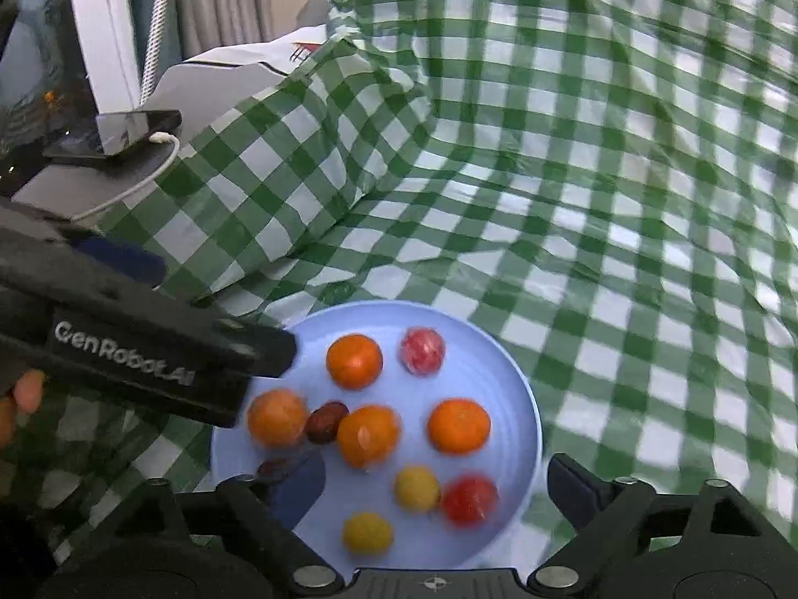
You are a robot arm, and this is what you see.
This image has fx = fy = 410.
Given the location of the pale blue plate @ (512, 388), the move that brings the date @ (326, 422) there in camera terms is 0.114 m to the right, 0.019 m up and 0.022 m forward.
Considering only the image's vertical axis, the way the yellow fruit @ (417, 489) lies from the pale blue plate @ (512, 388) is down.
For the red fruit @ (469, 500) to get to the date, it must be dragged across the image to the left.
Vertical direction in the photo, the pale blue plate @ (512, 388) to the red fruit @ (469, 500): down.
